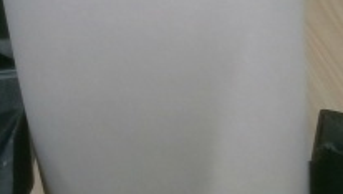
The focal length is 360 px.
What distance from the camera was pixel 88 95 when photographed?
67 millimetres

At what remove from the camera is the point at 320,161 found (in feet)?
0.308

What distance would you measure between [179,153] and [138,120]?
0.035 feet

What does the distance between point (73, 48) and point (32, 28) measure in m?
0.010

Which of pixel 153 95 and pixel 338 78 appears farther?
pixel 338 78

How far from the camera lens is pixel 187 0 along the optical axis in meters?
0.063

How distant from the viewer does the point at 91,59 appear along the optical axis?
2.57 inches

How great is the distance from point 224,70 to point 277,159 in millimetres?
25

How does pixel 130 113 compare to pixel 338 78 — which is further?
pixel 338 78

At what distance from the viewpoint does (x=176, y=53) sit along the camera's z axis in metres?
0.064

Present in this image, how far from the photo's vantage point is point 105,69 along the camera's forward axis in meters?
0.065

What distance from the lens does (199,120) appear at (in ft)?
0.226

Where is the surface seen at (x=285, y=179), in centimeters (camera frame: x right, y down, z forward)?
(2.5, 1.8, 8.2)

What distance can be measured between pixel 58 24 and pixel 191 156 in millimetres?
36

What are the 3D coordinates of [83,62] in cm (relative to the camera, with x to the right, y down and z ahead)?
(-1.6, -0.6, 6.6)

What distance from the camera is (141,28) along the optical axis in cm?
6.3

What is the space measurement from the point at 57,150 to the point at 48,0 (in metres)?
0.030

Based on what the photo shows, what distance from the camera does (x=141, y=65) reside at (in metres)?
0.065

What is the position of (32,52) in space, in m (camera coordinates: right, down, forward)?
(-0.028, -0.009, 0.070)

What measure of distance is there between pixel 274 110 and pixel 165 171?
25 mm
